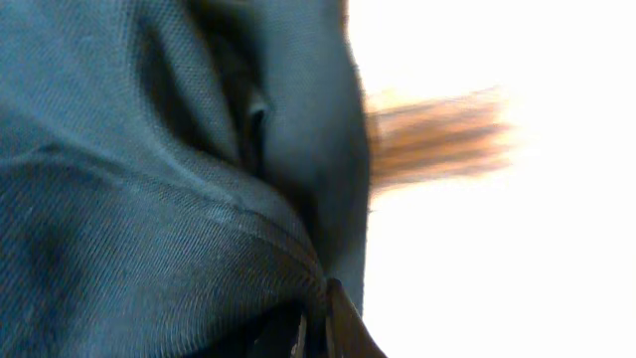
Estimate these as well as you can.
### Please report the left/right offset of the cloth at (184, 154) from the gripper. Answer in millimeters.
43 mm left

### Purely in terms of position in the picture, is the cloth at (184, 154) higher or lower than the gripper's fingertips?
Higher

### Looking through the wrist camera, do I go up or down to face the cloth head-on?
Up

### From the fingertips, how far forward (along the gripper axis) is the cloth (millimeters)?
Around 28 mm

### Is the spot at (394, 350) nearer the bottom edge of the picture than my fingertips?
Yes

